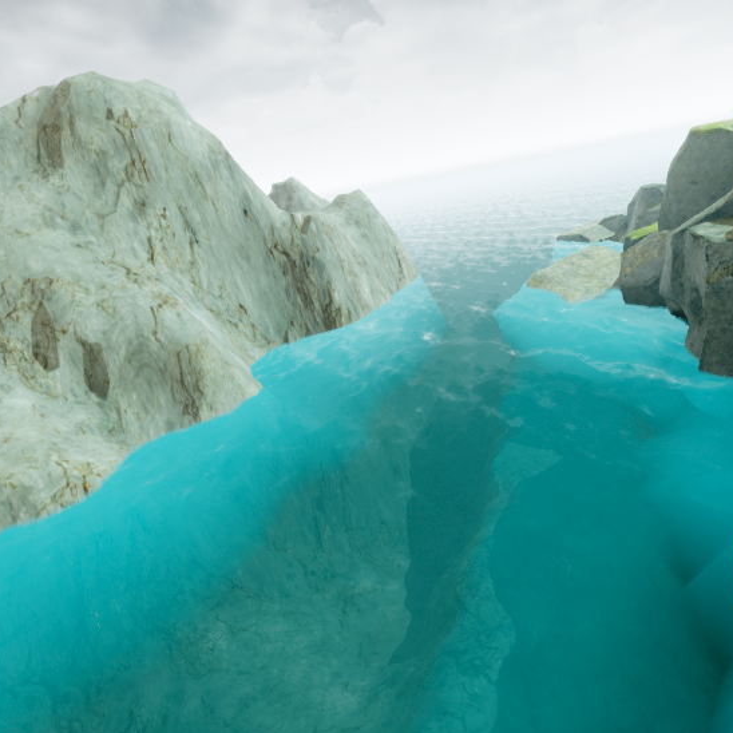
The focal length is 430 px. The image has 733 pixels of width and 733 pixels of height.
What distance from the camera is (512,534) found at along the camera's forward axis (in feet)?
44.6

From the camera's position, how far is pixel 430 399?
26.6 m

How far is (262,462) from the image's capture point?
17546 millimetres

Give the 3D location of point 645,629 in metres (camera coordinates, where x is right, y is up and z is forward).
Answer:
(6.81, -6.41, 10.24)

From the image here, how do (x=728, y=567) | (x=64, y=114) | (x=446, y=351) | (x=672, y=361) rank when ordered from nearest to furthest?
1. (x=728, y=567)
2. (x=672, y=361)
3. (x=64, y=114)
4. (x=446, y=351)

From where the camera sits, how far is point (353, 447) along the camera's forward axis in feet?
65.6

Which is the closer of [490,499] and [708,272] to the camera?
[708,272]

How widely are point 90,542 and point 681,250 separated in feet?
70.1

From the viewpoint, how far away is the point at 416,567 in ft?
62.5

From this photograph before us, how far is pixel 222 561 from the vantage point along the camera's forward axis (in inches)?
584

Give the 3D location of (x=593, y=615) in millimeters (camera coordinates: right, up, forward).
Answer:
(5810, -6377, 10786)

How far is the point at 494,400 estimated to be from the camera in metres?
28.3

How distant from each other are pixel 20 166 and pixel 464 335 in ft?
118

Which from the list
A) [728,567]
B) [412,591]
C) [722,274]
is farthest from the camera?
[412,591]

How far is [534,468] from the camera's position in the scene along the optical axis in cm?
1610

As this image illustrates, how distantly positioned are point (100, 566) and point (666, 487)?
57.2 feet

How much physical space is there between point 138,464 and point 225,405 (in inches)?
139

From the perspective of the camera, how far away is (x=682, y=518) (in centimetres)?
1206

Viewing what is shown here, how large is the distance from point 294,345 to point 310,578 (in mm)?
11405

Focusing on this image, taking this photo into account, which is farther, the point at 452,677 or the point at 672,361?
the point at 672,361

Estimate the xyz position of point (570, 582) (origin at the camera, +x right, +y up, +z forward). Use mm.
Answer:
(5677, -5994, 11726)

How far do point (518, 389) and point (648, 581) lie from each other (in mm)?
11235

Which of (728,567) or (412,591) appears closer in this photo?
(728,567)
